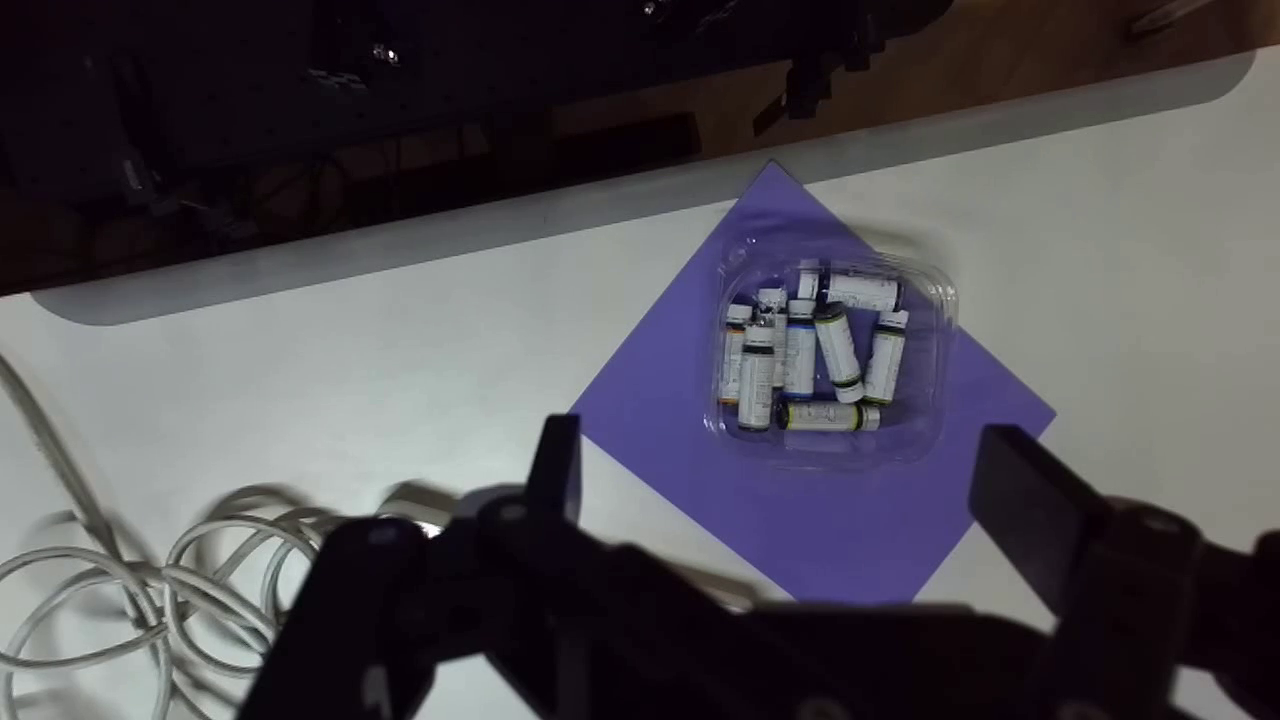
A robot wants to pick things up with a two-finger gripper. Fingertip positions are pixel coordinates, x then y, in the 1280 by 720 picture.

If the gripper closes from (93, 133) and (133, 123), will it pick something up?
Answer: Yes

